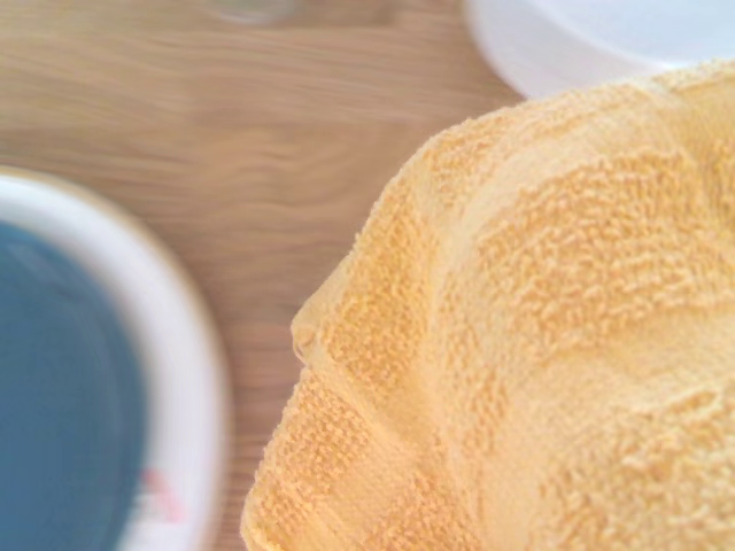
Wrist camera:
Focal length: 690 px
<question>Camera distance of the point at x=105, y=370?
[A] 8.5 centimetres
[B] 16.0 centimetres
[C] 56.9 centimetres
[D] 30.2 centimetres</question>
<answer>D</answer>
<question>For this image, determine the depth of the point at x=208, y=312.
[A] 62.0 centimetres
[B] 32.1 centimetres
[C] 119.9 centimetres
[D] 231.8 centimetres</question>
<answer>B</answer>
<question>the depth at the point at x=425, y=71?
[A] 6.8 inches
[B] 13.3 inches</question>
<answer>B</answer>
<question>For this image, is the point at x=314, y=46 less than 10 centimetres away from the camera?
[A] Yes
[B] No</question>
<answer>B</answer>
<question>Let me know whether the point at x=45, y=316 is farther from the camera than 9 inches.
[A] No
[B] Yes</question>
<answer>B</answer>
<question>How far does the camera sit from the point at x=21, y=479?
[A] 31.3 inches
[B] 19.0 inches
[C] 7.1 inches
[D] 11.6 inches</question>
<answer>D</answer>
